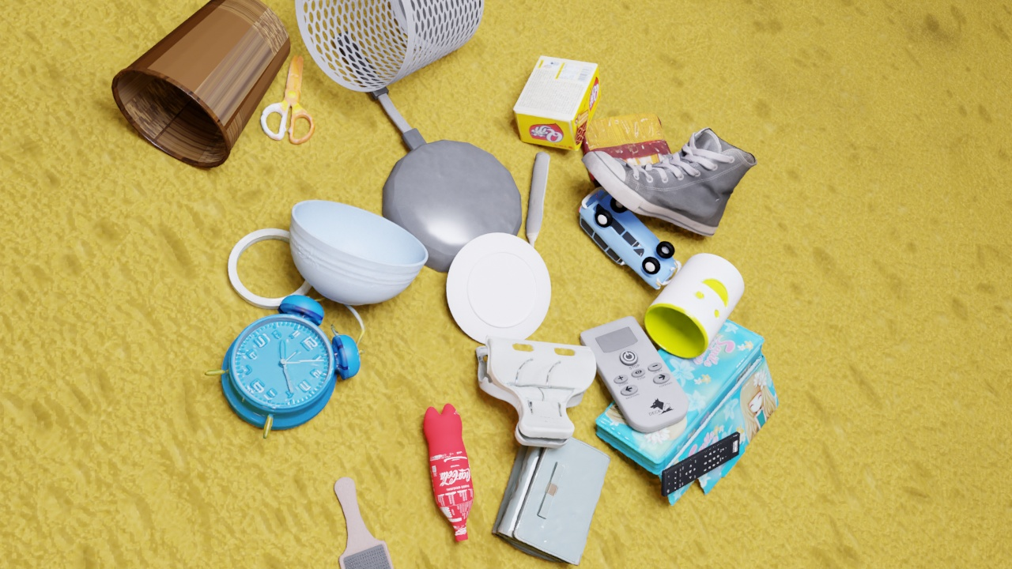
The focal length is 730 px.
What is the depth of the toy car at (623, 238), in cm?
93.2
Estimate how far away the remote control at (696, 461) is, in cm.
82.9
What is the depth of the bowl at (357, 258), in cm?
78.7
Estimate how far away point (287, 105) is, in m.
0.883
